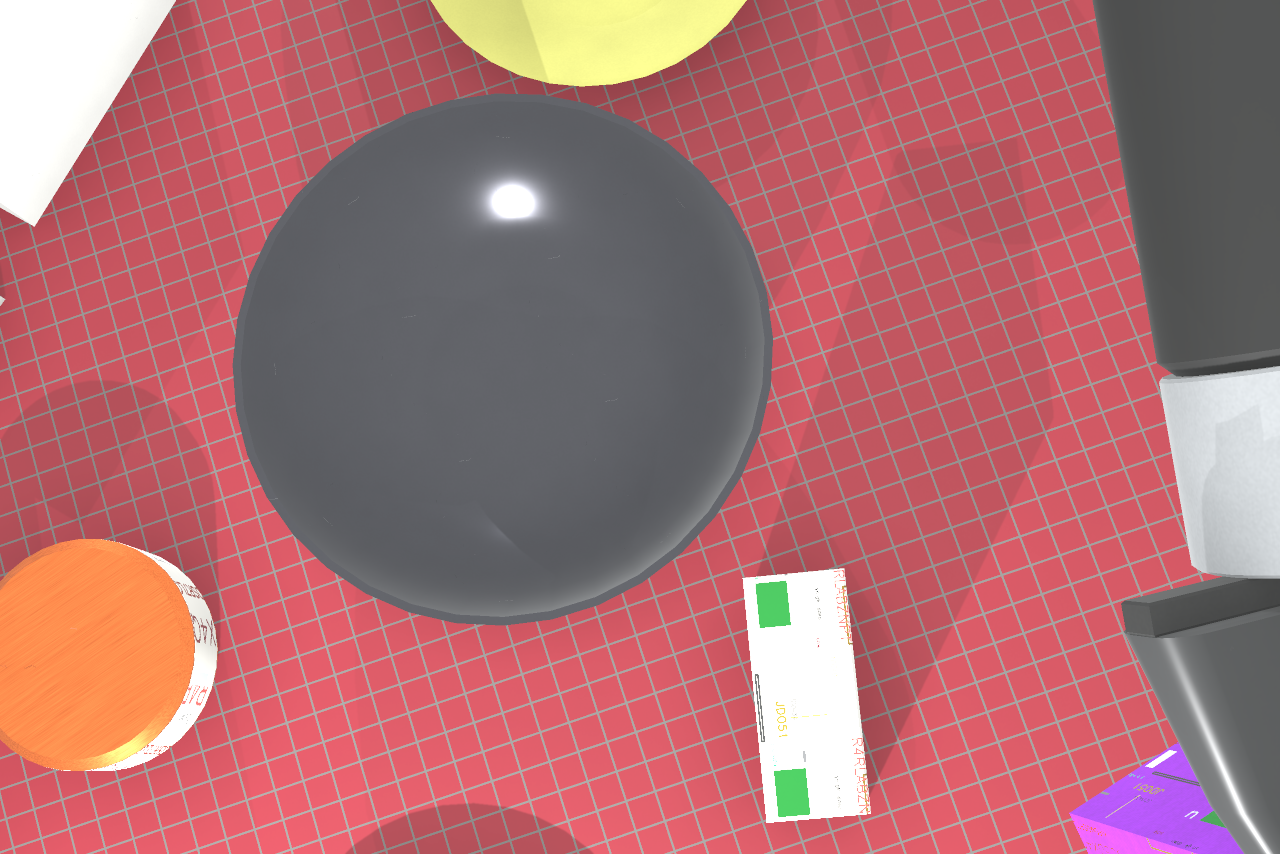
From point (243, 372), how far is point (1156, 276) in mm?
397

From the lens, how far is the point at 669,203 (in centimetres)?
66.0

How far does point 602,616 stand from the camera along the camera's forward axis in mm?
672

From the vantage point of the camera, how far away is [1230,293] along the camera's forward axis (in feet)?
0.993

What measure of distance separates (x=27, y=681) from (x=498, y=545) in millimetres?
178

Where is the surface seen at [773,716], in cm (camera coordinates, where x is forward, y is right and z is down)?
(58.6, 4.4, 9.5)

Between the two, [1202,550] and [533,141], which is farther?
[533,141]

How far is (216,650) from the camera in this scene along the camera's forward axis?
676 millimetres

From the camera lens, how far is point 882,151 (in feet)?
2.284

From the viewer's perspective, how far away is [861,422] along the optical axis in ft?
2.220

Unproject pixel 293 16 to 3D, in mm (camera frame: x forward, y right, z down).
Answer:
(729, -142, -168)

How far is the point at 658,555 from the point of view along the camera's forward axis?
2.032ft

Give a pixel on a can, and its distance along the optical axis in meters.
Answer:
(101,656), 0.650 meters

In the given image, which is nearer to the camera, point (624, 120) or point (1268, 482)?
point (1268, 482)

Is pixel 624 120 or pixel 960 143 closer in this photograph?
pixel 624 120

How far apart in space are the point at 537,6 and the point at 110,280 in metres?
0.204

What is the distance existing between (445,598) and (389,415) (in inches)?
3.53

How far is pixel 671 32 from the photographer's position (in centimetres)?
69.8
